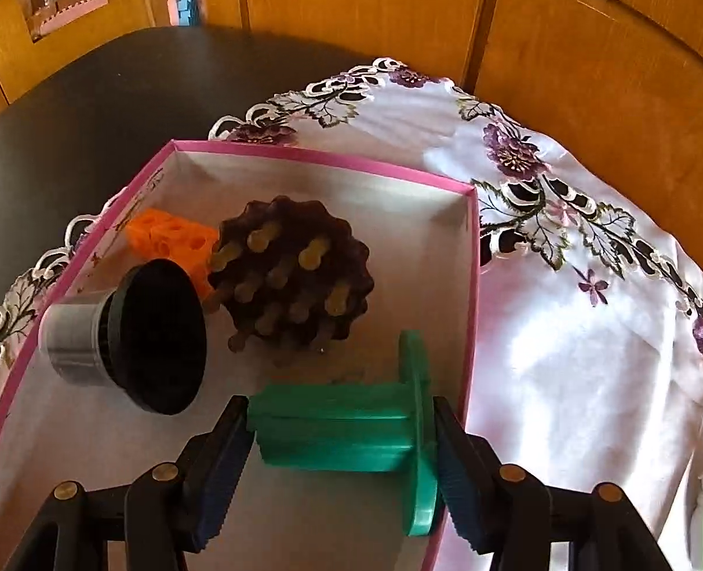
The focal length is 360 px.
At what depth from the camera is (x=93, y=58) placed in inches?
17.79

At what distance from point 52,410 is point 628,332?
324mm

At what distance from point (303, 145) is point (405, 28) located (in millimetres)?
238

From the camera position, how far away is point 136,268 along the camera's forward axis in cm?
10.9

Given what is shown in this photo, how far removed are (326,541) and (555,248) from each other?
7.92 inches

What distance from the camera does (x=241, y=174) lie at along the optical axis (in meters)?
0.20

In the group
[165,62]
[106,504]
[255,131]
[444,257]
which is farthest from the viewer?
[165,62]

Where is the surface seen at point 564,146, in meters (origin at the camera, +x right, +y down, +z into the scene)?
(0.222, -0.148, 0.304)

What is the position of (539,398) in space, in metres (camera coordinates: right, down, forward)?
(0.089, 0.051, 0.144)

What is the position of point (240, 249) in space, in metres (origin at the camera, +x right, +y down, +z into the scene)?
(-0.039, -0.013, 0.120)

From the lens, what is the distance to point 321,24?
0.38 metres

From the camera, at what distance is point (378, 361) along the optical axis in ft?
0.49

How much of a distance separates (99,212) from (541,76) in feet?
1.32

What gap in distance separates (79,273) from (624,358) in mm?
302

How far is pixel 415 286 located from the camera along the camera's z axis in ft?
0.56

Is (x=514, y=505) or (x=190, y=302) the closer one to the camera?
(x=514, y=505)

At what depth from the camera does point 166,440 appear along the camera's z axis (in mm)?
125

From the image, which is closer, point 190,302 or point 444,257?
point 190,302

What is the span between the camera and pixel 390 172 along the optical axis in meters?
0.18

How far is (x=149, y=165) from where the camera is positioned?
0.18 m

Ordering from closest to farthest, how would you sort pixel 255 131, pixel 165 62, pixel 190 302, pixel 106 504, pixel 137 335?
pixel 106 504, pixel 137 335, pixel 190 302, pixel 255 131, pixel 165 62

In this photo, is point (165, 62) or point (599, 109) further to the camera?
point (165, 62)

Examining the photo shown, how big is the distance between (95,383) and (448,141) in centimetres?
26.2
